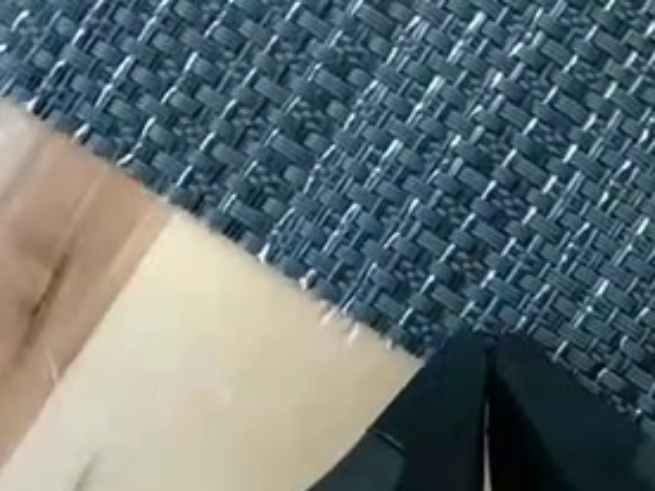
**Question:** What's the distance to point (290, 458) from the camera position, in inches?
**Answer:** Roughly 4.0in.

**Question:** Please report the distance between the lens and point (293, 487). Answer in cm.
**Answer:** 10.1cm, roughly.

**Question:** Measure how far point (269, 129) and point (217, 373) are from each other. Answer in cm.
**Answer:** 3.1cm or so.

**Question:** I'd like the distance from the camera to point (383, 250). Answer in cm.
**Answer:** 9.8cm or so.

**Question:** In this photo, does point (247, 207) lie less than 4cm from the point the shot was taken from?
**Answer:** no

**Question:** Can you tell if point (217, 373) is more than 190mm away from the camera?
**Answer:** no

